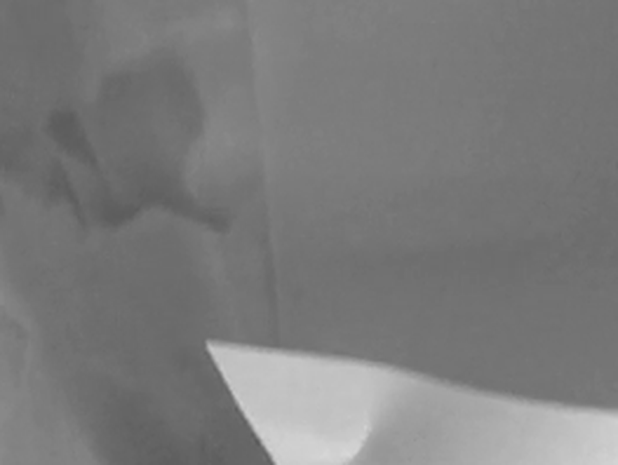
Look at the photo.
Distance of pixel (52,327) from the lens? about 0.179 m
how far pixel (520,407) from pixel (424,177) about 0.031 m
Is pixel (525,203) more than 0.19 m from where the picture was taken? no
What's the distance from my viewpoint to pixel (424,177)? about 0.121 m
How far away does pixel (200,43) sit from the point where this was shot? about 0.142 m
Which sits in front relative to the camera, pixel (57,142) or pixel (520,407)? pixel (520,407)
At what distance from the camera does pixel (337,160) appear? about 0.129 m
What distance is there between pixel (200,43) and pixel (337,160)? about 0.030 m
